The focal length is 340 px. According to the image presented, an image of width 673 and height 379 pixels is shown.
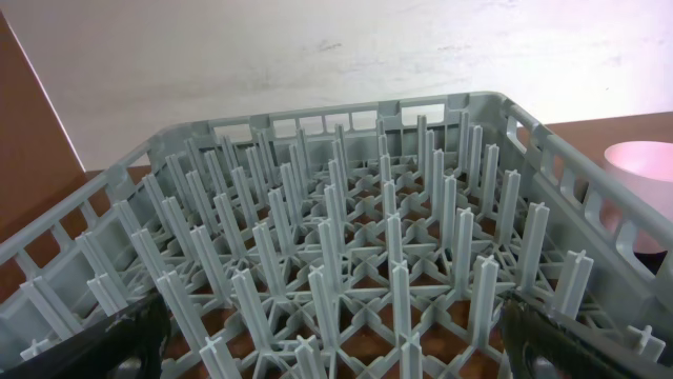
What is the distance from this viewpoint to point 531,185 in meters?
0.360

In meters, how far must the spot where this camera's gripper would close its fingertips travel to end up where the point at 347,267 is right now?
0.237

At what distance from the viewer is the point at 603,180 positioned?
0.827 ft

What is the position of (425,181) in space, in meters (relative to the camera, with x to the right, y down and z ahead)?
(0.109, -0.011, 0.423)

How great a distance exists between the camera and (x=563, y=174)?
30.4 centimetres

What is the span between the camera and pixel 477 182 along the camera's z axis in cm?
42.6

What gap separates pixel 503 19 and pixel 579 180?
328 millimetres

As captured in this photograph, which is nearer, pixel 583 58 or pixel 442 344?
pixel 442 344

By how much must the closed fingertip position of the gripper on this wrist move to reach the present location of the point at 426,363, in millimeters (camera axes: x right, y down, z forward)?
(64, 88, 144)

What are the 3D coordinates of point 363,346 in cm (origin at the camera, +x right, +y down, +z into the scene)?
(2.0, 12.0, 26.1)

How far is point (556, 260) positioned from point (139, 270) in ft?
1.358

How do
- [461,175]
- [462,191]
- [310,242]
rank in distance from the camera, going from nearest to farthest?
[310,242] → [462,191] → [461,175]

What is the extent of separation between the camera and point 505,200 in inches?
12.16

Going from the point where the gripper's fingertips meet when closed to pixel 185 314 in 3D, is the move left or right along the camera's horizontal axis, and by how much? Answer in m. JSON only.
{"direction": "left", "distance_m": 0.108}

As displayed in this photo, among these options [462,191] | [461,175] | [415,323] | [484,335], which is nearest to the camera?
[484,335]

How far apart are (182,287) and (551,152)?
0.341 meters

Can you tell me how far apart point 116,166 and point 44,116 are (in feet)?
1.125

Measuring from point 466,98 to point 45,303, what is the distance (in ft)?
1.673

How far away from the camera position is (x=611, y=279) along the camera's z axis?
24.5cm

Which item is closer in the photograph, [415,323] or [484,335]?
[484,335]

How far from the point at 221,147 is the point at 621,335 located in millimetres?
496

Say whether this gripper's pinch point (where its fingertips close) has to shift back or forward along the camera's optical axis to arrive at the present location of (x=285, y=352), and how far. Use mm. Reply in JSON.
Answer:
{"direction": "forward", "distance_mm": 160}

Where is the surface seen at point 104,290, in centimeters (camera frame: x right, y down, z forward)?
(-19.5, 8.4, 28.4)

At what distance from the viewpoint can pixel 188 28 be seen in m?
0.544

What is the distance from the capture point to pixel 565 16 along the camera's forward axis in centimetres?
50.7

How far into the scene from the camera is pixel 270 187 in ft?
1.612

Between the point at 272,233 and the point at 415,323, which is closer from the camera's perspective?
the point at 415,323
